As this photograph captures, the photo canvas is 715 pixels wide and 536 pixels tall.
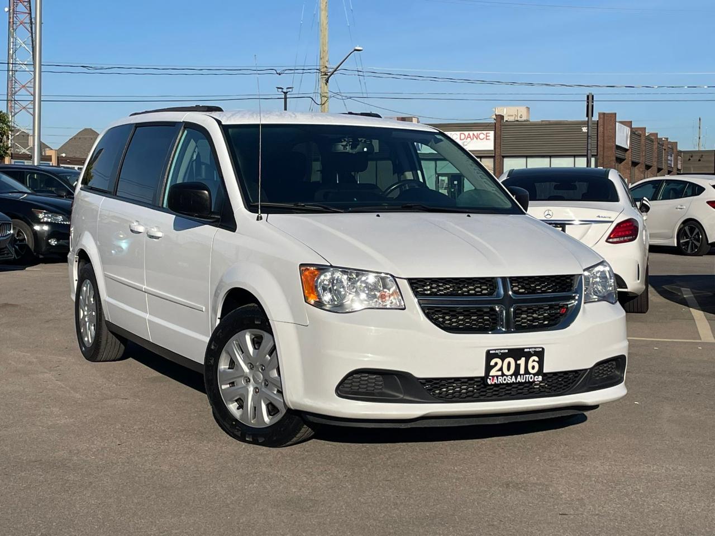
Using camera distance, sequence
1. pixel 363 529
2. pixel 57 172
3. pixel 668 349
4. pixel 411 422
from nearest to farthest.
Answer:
pixel 363 529 < pixel 411 422 < pixel 668 349 < pixel 57 172

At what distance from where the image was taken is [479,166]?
253 inches

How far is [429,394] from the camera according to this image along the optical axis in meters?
4.45

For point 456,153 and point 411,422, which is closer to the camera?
point 411,422

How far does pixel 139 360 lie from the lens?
7285 mm

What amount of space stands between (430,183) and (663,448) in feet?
7.02

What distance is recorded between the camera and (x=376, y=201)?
5.57 meters

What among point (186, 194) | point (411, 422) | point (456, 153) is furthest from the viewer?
point (456, 153)

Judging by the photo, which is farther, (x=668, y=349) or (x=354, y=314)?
(x=668, y=349)

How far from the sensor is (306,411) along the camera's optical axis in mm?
4523

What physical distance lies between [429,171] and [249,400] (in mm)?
2128

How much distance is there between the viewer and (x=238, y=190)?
5.30 m

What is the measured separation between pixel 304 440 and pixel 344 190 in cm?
153

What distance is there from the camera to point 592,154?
190ft

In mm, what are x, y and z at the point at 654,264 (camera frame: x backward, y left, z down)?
(-16844, -5227, -54)

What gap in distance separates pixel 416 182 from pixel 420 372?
181 cm

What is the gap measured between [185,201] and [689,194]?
15732 millimetres

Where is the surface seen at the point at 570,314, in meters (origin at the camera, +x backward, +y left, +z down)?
(-4.72, -1.05, 0.23)

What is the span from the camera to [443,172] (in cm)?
634

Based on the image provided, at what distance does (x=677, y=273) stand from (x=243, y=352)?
11.6 meters

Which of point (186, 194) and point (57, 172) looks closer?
point (186, 194)

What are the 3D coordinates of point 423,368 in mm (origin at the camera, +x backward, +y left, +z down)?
(-4402, -304, 461)

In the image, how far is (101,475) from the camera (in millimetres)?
4453
